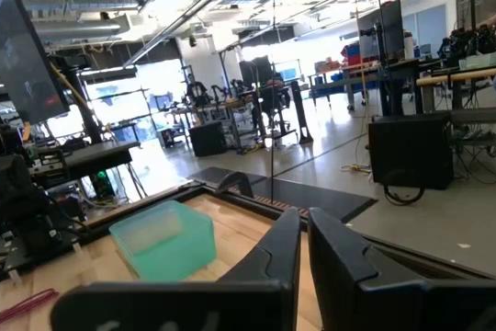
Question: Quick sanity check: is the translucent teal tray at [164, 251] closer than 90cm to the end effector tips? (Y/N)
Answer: Y

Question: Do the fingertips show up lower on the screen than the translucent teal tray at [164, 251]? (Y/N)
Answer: N

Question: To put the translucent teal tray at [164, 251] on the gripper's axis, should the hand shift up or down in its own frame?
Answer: down

